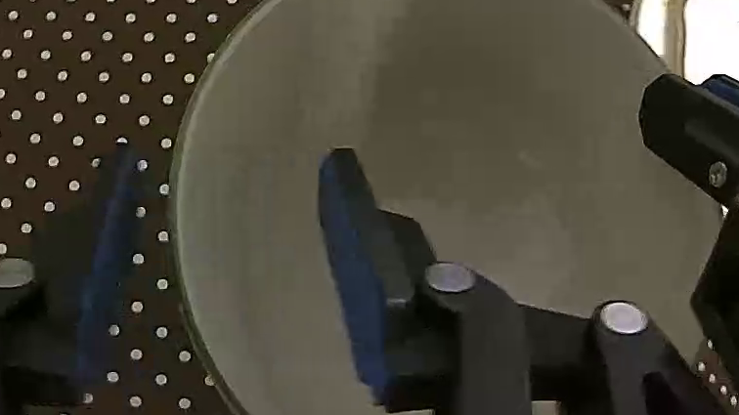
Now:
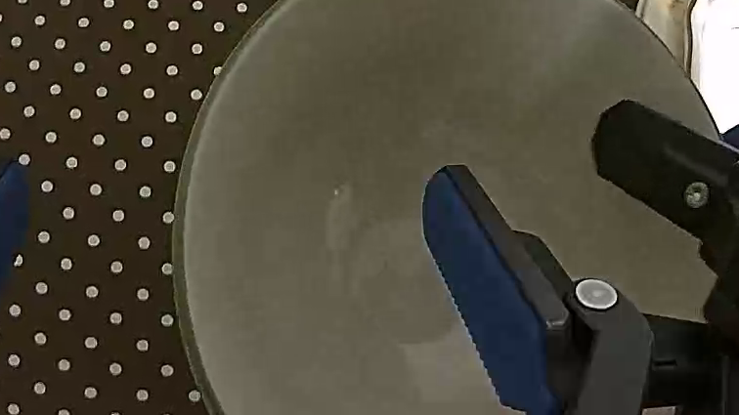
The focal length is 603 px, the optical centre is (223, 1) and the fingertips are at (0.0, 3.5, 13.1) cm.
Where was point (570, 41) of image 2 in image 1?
[547, 36]
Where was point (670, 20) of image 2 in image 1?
[665, 16]
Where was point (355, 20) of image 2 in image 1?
[335, 20]
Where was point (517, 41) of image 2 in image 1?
[493, 31]
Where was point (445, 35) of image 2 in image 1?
[423, 27]
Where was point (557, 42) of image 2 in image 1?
[534, 37]
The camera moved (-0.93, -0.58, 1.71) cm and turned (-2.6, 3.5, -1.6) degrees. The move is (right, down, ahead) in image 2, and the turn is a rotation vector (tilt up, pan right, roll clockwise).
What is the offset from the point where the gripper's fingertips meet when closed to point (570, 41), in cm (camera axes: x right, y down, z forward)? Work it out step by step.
In image 1: (547, 36)
Lens distortion: too large to triangulate
Depth ≈ 12.3 cm
Right of the camera ≈ 8.1 cm
Down from the camera ≈ 0.9 cm
Offset = (right, down, depth) - fingertips = (8.1, 0.9, 12.3) - (0.0, 3.5, 13.1) = (8.1, -2.6, -0.8) cm
Between the fingers? no
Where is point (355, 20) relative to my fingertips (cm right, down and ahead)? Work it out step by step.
In image 1: (335, 20)
Lens distortion: small
Without the rotation = (335, 20) rotated by (2.6, -3.5, 1.6) degrees = (297, -5)
Parallax in x = 297 - 355 = -58 px
Pixels from centre = 297 - 223 = 74 px
Depth = (focal length * move right - pixels from centre * move ahead) / parallax = (603 * (-0.93) - 74 * 1.71) / (-58) = (-560.79 - 126.54) / (-58) = -687.33 / (-58) = 11.9 cm
Right of the camera = (x - centre x) * depth / focal length = (355 - 223) * 11.9 / 603 = 2.6 cm
Down from the camera = (y - centre y) * depth / focal length = (20 - 1) * 11.9 / 603 = 0.4 cm
Offset = (right, down, depth) - fingertips = (2.6, 0.4, 11.9) - (0.0, 3.5, 13.1) = (2.6, -3.1, -1.2) cm
Between the fingers? no
